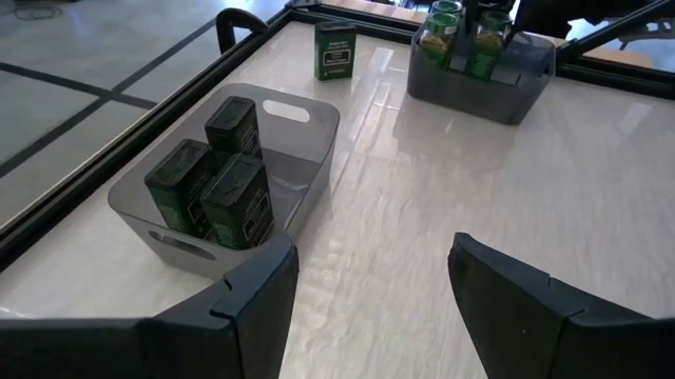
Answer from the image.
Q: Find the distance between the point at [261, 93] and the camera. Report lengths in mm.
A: 371 millimeters
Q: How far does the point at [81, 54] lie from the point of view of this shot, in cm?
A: 224.6 centimeters
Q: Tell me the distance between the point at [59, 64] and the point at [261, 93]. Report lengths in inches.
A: 100.9 inches
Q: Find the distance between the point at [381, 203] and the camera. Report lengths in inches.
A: 15.2 inches
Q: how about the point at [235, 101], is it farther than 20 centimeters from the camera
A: yes
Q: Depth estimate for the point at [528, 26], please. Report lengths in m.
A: 0.482 meters
